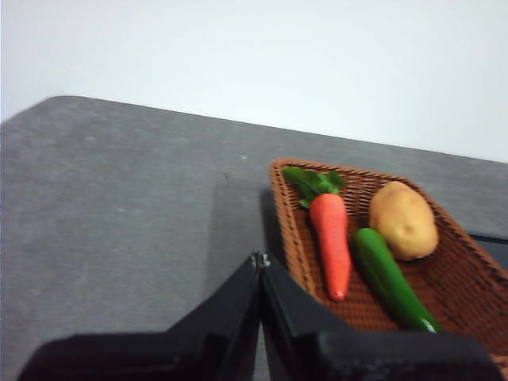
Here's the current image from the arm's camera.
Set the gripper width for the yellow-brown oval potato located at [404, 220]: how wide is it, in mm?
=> 61 mm
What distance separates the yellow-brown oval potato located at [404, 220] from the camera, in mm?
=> 362 mm
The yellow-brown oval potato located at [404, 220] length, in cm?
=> 8.7 cm
